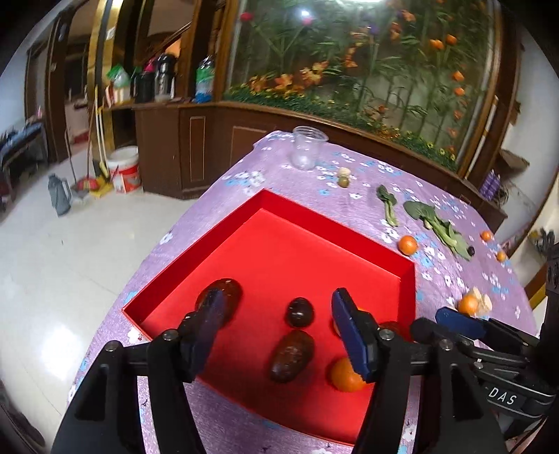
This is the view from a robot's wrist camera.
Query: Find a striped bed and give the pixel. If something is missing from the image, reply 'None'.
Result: None
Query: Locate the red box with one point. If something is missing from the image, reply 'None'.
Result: <314, 223>
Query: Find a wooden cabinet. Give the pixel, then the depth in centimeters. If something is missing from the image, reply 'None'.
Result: <196, 147>, 131 cm
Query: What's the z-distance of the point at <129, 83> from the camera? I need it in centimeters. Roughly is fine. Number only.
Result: 96
